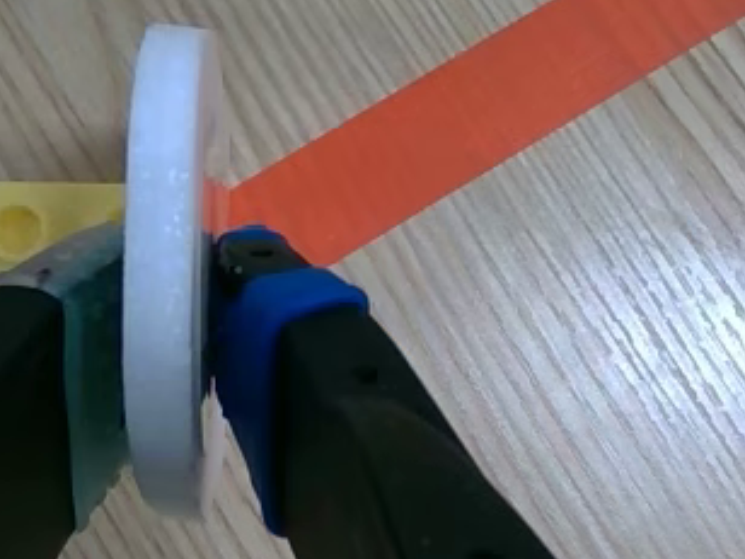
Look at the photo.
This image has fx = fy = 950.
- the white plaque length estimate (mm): 53
